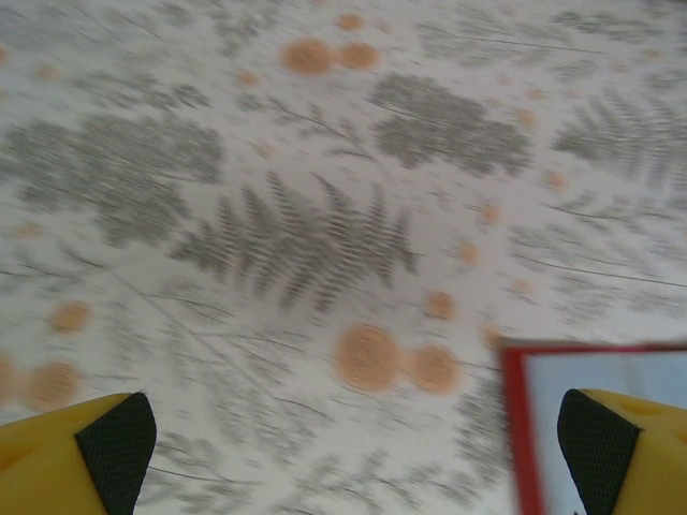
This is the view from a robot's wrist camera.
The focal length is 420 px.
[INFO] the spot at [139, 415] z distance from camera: 9 cm
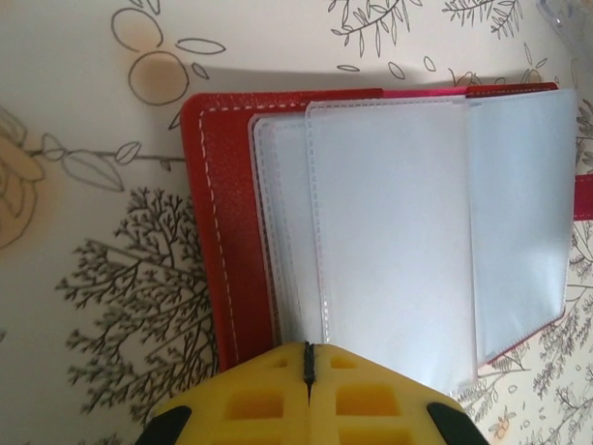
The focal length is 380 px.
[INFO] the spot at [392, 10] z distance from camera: 11 cm
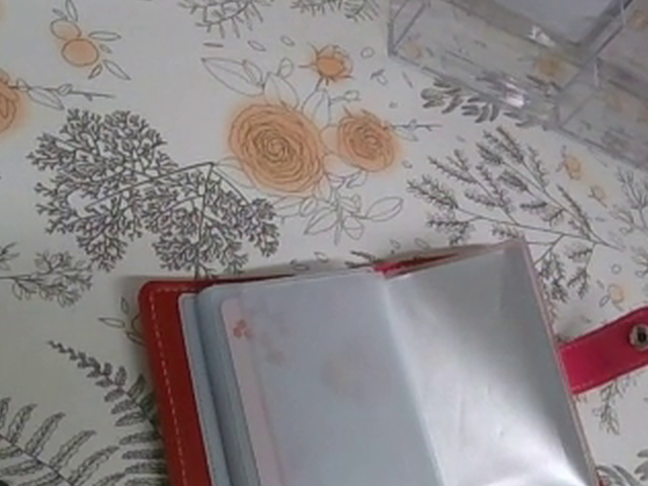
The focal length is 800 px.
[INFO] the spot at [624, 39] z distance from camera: 39 cm
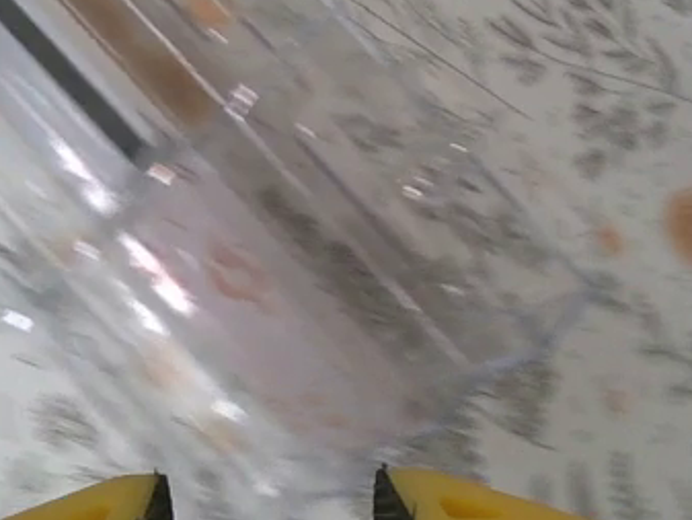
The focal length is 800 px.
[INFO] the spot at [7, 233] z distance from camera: 25 cm
